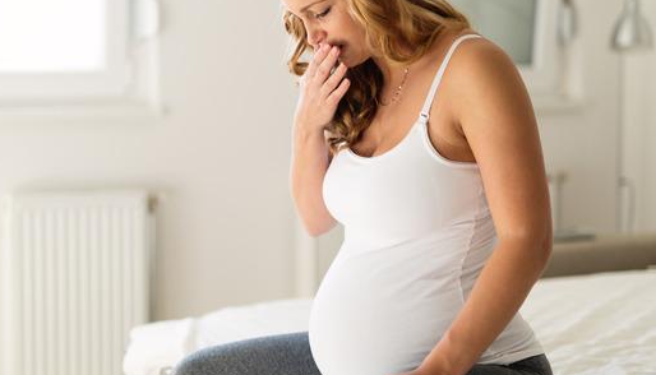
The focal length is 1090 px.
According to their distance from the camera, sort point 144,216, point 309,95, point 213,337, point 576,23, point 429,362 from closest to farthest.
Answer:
point 429,362 → point 309,95 → point 213,337 → point 144,216 → point 576,23

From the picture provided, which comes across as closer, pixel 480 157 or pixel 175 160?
pixel 480 157

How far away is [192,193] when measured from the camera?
3.24m

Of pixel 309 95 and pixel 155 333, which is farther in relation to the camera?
pixel 155 333

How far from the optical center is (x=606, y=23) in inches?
157

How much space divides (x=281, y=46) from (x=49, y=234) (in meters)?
0.92

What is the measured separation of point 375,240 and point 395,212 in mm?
63

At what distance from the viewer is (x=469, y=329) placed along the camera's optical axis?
1.35 meters

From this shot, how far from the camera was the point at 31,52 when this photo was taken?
3028mm

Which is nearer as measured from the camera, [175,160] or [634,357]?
[634,357]

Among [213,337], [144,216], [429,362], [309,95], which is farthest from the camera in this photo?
[144,216]

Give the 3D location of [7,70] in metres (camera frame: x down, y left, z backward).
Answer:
(-0.32, 0.89, -2.97)

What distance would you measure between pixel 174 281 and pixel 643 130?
6.13ft

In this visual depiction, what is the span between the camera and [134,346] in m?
2.19

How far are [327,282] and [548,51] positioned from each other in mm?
2576

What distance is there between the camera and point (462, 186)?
4.71 ft

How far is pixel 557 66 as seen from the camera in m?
3.98

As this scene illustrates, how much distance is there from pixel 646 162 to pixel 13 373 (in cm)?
239

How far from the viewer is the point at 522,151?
1.36 m

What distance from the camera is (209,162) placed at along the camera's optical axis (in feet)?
10.7

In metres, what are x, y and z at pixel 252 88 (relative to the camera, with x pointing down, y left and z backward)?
(-0.30, 0.23, -3.28)

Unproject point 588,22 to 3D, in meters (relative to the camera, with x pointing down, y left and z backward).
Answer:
(-0.60, -0.95, -3.98)

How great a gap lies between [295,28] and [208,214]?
5.25ft
